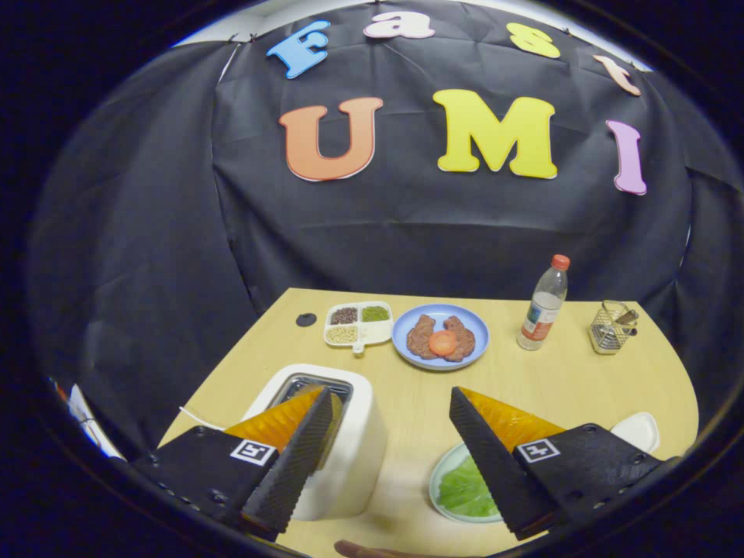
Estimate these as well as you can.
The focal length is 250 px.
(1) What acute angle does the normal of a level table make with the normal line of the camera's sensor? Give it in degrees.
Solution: ~63 degrees
